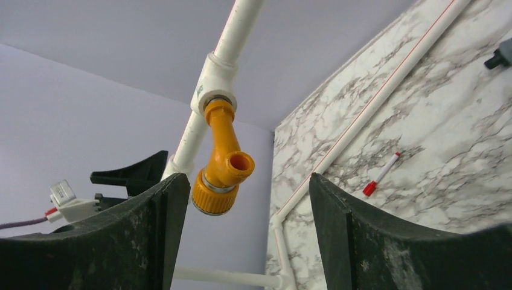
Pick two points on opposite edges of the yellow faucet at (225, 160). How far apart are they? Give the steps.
Actual span ≈ 9.2 cm
Edges: (218, 214), (233, 110)
Apparent span = √((233 - 218)² + (214 - 110)²) = 105 px
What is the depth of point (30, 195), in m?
0.659
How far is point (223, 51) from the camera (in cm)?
24.7
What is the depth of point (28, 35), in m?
0.734
